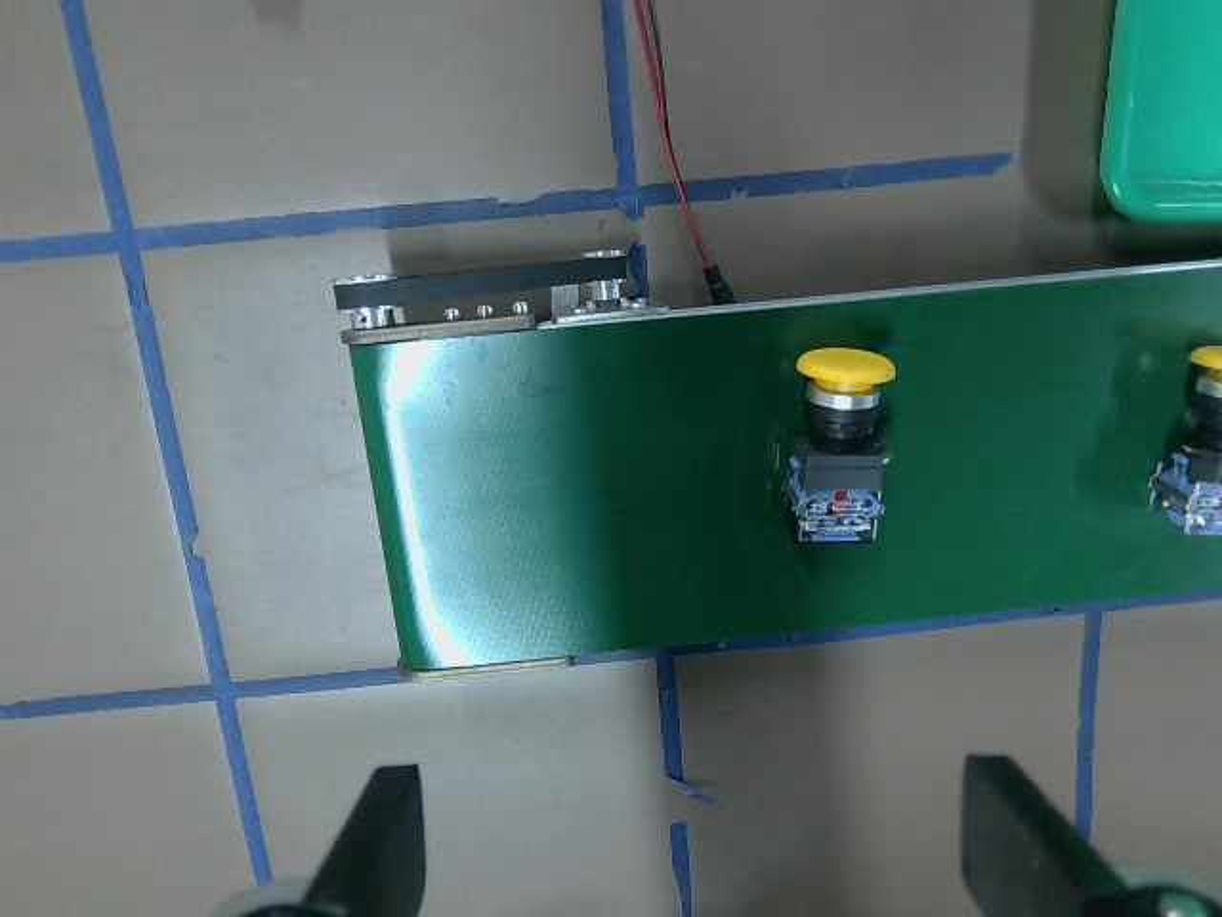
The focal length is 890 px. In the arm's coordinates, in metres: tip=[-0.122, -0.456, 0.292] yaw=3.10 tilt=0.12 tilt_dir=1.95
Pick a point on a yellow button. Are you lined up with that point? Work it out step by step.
Yellow button: at (846, 371)
Where the gripper would land: (621, 478)
Error right in the image ≈ 0.090 m
Error up in the image ≈ 0.046 m
Image right, in the arm's axes = (cos(yaw), sin(yaw)) = (cos(3.10), sin(3.10)) = (-0.999, 0.042)
Image up, in the arm's axes = (-sin(yaw), cos(yaw)) = (-0.042, -0.999)
Move = error right × image right + error up × image up = 0.090 × (-0.999, 0.042) + 0.046 × (-0.042, -0.999) = (-0.092, -0.042) m
Target = tip + move = (-0.122, -0.456) + (-0.092, -0.042) = (-0.214, -0.498) m
Length of the move = √((-0.092)² + (-0.042)²) = 0.101 m
Lined up (within 0.02 m)? 0.101 ≥ 0.02, so no
